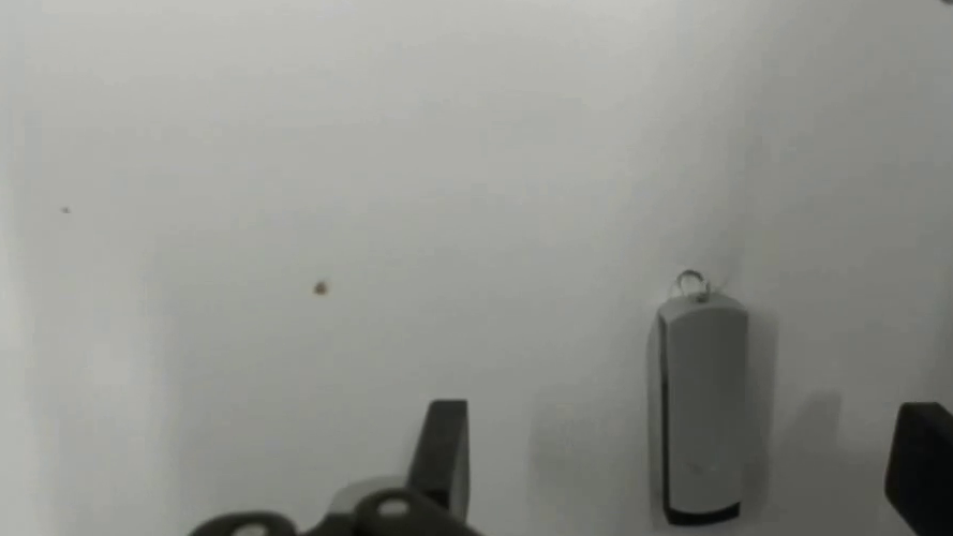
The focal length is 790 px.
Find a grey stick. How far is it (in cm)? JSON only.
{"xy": [705, 407], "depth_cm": 17.0}
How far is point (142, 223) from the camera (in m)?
0.15
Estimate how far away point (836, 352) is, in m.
0.18
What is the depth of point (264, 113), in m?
0.15
